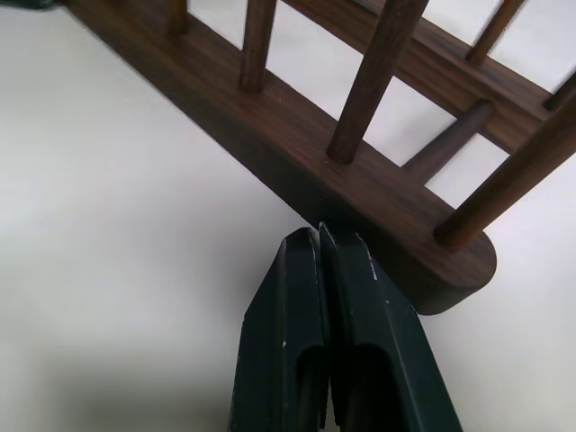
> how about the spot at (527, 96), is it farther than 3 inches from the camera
yes
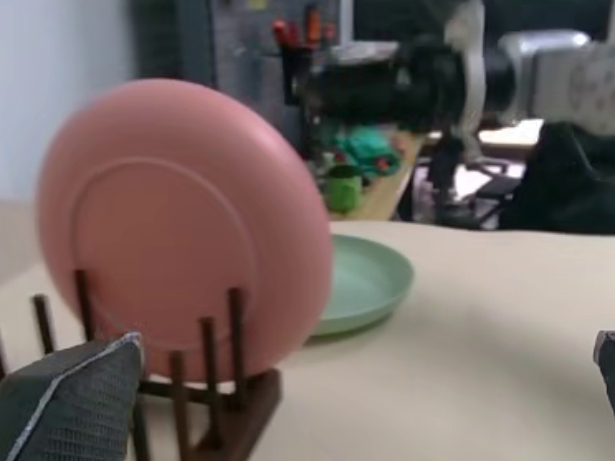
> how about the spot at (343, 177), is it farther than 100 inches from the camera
no
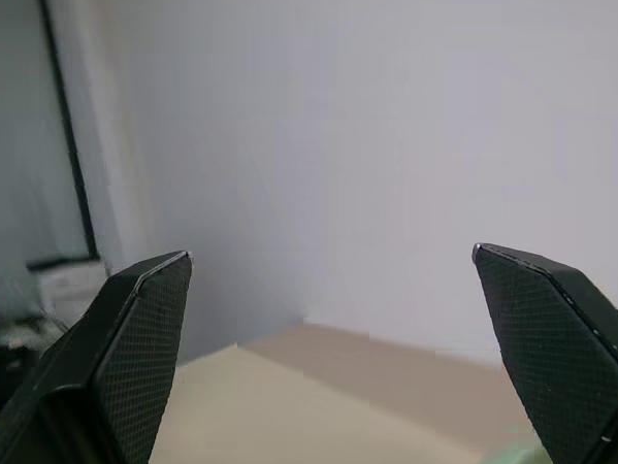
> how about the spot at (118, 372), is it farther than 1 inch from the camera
yes
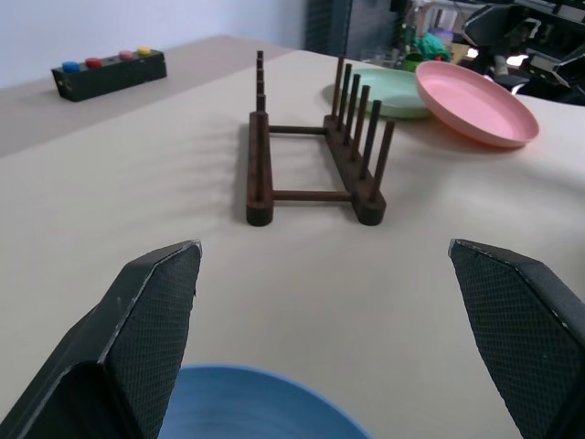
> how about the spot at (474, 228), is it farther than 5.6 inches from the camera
yes
